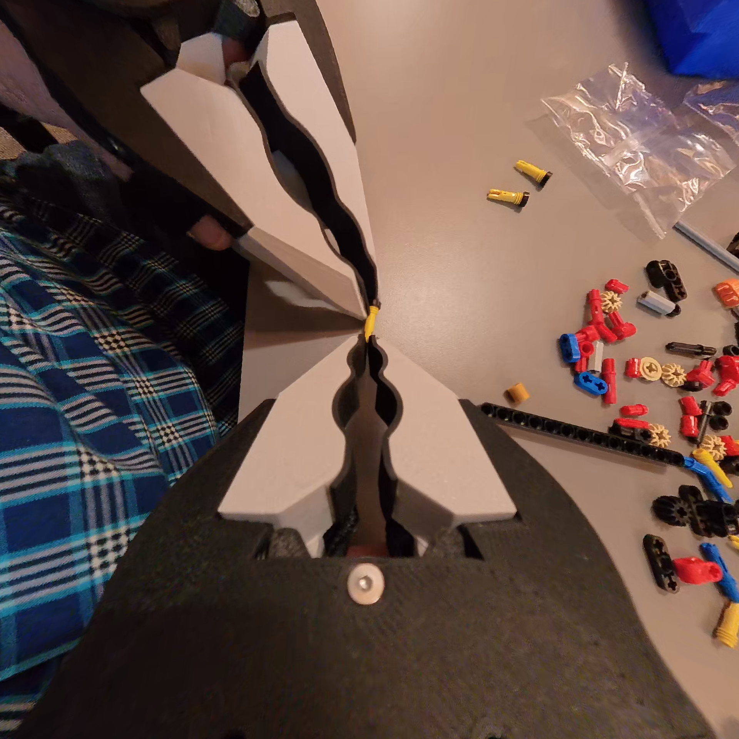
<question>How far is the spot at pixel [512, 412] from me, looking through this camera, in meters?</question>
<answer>Approx. 0.146 meters</answer>
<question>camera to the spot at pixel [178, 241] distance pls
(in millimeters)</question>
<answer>Approx. 200 millimeters</answer>
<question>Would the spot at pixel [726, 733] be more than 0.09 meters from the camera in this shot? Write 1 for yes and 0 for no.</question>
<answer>1</answer>
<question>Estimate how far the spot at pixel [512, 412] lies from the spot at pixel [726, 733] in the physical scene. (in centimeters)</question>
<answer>Approx. 15.6 centimeters</answer>
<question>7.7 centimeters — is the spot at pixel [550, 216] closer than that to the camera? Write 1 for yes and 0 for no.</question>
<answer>0</answer>
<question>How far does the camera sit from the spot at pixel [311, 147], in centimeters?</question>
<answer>Approx. 11.6 centimeters</answer>
